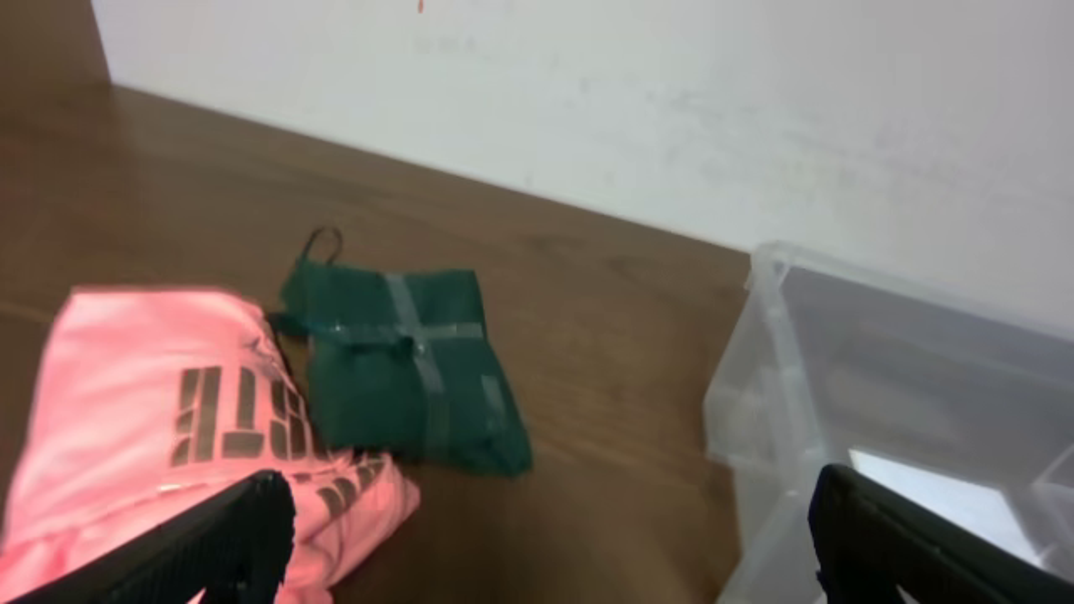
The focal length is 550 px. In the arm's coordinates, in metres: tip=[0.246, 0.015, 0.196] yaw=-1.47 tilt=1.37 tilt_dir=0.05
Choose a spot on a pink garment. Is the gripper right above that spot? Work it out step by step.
Pink garment: pixel (170, 405)
Where the gripper would land: below the picture
Offset right in the picture ≈ -0.154 m
Offset up in the picture ≈ 0.130 m
Picture right, in the arm's axes = (cos(yaw), sin(yaw)) = (cos(-1.47), sin(-1.47)) = (0.101, -0.995)
Picture up, in the arm's axes = (-sin(yaw), cos(yaw)) = (0.995, 0.101)
Move = offset right × picture right + offset up × picture up = -0.154 × (0.101, -0.995) + 0.130 × (0.995, 0.101) = (0.114, 0.166) m
Target = tip + move = (0.246, 0.015) + (0.114, 0.166) = (0.360, 0.181) m
Length of the move = √(0.114² + 0.166²) = 0.201 m
Lined up (within 0.02 m)? 0.201 ≥ 0.02, so no
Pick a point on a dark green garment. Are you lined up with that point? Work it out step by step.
Dark green garment: pixel (411, 396)
Where the gripper would land: below the picture
Offset right in the picture ≈ -0.036 m
Offset up in the picture ≈ 0.155 m
Picture right, in the arm's axes = (cos(yaw), sin(yaw)) = (cos(-1.47), sin(-1.47)) = (0.101, -0.995)
Picture up, in the arm's axes = (-sin(yaw), cos(yaw)) = (0.995, 0.101)
Move = offset right × picture right + offset up × picture up = -0.036 × (0.101, -0.995) + 0.155 × (0.995, 0.101) = (0.151, 0.051) m
Target = tip + move = (0.246, 0.015) + (0.151, 0.051) = (0.397, 0.066) m
Length of the move = √(0.151² + 0.051²) = 0.159 m
Lined up (within 0.02 m)? 0.159 ≥ 0.02, so no
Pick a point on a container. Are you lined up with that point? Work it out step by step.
Container: pixel (890, 380)
Where the gripper would land: below the picture
Offset right in the picture ≈ 0.305 m
Offset up in the picture ≈ 0.233 m
Picture right, in the arm's axes = (cos(yaw), sin(yaw)) = (cos(-1.47), sin(-1.47)) = (0.101, -0.995)
Picture up, in the arm's axes = (-sin(yaw), cos(yaw)) = (0.995, 0.101)
Move = offset right × picture right + offset up × picture up = 0.305 × (0.101, -0.995) + 0.233 × (0.995, 0.101) = (0.263, -0.280) m
Target = tip + move = (0.246, 0.015) + (0.263, -0.280) = (0.509, -0.265) m
Length of the move = √(0.263² + (-0.280)²) = 0.384 m
Lined up (within 0.02 m)? 0.384 ≥ 0.02, so no
